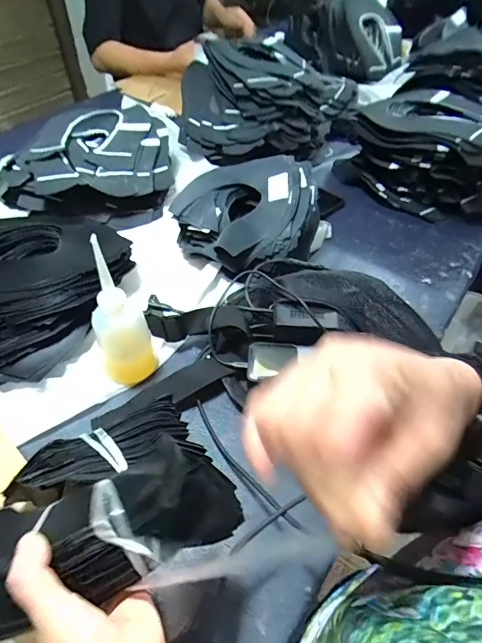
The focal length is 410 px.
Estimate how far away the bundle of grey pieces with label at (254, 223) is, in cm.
65.2
